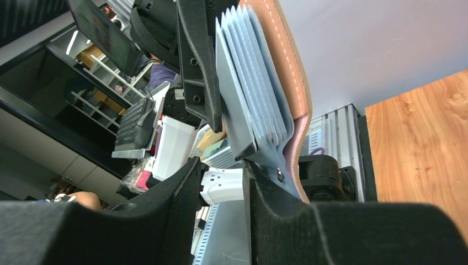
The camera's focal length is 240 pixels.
hand lateral shift for the fanned pale leaves at <248, 83> (millimeters; use signs: + is left): -14
jaw tips to the fanned pale leaves at <248, 83> forward along the tool axis (millimeters): 6
measured fingertip distance to the tiny stud at <280, 175> (millimeters): 43
